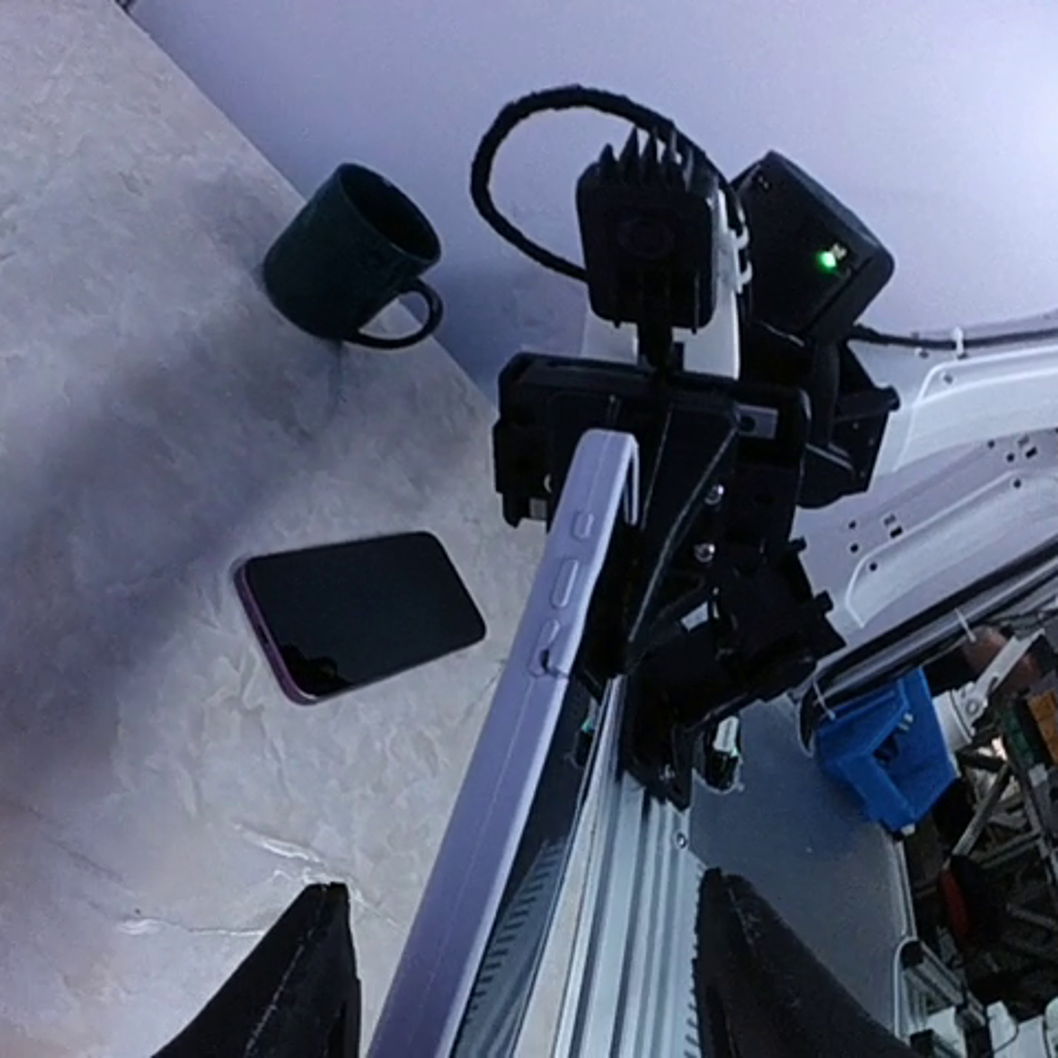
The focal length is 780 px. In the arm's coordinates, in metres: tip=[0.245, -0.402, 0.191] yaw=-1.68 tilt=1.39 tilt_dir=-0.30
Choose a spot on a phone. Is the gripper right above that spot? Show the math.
Phone: at (364, 613)
Spot straight below the gripper: (455, 938)
Offset right in the image ≈ 0.071 m (as if seen from straight overhead; perspective puts the point's pixel left of the landing spot)
Offset up in the image ≈ 0.216 m
Image right, in the arm's axes = (cos(yaw), sin(yaw)) = (cos(-1.68), sin(-1.68)) = (-0.109, -0.994)
Image up, in the arm's axes = (-sin(yaw), cos(yaw)) = (0.994, -0.109)
Move = offset right × image right + offset up × image up = 0.071 × (-0.109, -0.994) + 0.216 × (0.994, -0.109) = (0.207, -0.094) m
Target = tip + move = (0.245, -0.402) + (0.207, -0.094) = (0.452, -0.496) m
Distance to move = √(0.207² + (-0.094)²) = 0.227 m
Lined up (within 0.02 m)? 0.227 ≥ 0.02, so no
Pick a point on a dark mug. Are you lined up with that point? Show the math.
Dark mug: at (349, 252)
Spot straight below the gripper: (455, 938)
Offset right in the image ≈ -0.025 m
Offset up in the image ≈ 0.403 m
Image right, in the arm's axes = (cos(yaw), sin(yaw)) = (cos(-1.68), sin(-1.68)) = (-0.109, -0.994)
Image up, in the arm's axes = (-sin(yaw), cos(yaw)) = (0.994, -0.109)
Move = offset right × image right + offset up × image up = -0.025 × (-0.109, -0.994) + 0.403 × (0.994, -0.109) = (0.403, -0.019) m
Target = tip + move = (0.245, -0.402) + (0.403, -0.019) = (0.648, -0.421) m
Distance to move = √(0.403² + (-0.019)²) = 0.403 m
Lined up (within 0.02 m)? 0.403 ≥ 0.02, so no
